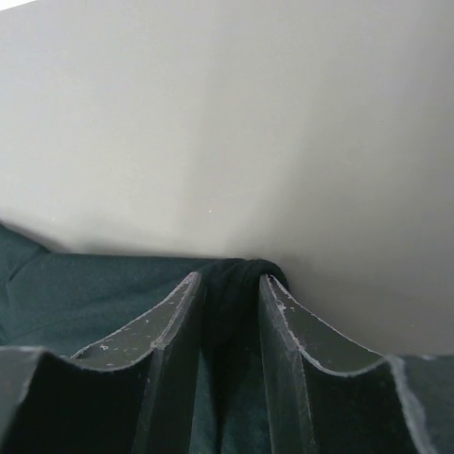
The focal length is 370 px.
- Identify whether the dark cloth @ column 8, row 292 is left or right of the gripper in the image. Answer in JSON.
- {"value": "left"}
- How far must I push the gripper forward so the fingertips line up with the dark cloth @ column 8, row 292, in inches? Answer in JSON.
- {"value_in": 1.8}
